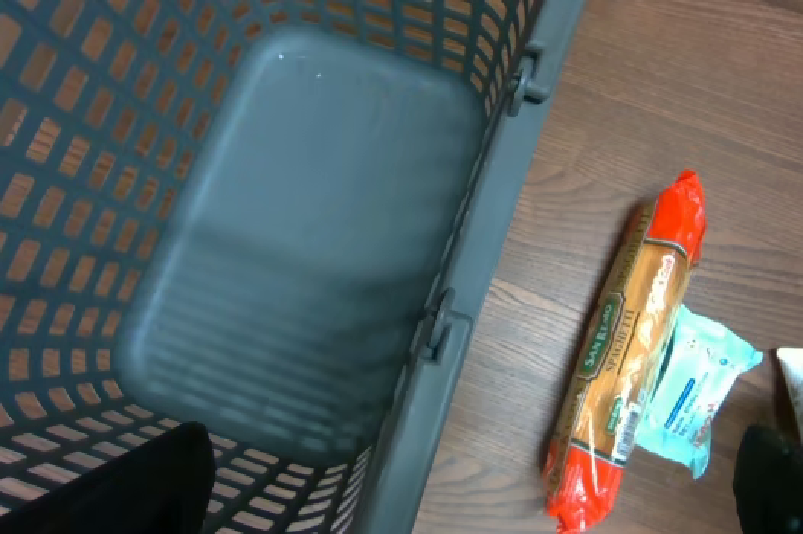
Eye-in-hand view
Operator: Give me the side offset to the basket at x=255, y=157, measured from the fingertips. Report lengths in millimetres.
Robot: 189 to the left
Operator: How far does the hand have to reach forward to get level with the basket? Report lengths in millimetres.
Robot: 372
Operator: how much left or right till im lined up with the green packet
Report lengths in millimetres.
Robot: 209 to the right
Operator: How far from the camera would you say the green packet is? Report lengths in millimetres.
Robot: 423
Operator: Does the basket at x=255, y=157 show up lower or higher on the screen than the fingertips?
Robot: higher
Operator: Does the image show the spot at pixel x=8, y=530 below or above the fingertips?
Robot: below
